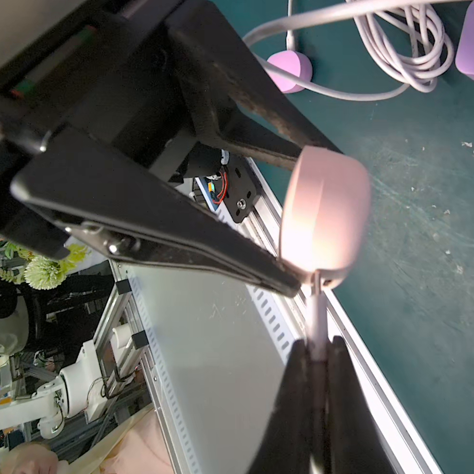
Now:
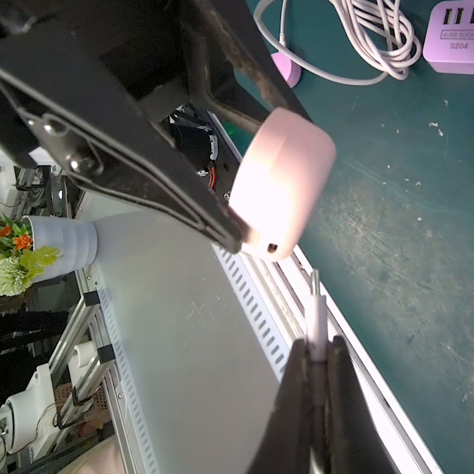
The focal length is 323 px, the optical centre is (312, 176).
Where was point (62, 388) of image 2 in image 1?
[107, 359]
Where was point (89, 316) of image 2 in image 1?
[123, 302]
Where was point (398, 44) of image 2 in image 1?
[425, 45]
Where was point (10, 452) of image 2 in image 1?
[67, 417]
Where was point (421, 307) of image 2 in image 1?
[449, 348]
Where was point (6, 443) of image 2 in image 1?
[63, 410]
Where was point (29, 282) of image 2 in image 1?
[63, 276]
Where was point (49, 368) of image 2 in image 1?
[94, 344]
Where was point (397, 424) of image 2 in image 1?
[421, 461]
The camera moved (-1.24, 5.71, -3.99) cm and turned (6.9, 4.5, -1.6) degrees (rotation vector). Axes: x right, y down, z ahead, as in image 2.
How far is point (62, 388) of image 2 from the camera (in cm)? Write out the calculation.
Match in image 1: (107, 359)
Lens distortion: small, but non-square pixels can throw off triangulation
Depth ~ 79.2 cm
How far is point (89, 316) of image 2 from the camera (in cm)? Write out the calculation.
Match in image 1: (123, 302)
Lens distortion: small, but non-square pixels can throw off triangulation
Depth ~ 73.6 cm
